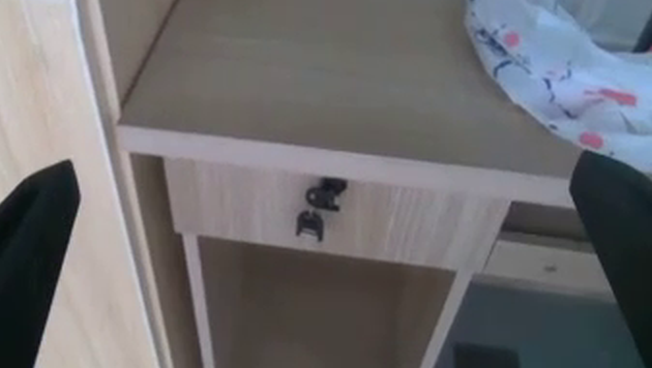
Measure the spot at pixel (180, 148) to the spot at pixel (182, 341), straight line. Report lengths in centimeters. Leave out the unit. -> 37.1
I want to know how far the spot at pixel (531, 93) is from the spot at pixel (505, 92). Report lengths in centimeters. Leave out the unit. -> 1.9
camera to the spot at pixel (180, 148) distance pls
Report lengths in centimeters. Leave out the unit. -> 48.2
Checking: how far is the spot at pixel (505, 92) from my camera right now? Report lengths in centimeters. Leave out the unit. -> 50.8
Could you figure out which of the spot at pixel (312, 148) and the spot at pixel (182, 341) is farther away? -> spot at pixel (182, 341)
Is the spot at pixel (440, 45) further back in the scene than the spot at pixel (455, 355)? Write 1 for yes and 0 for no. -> 0
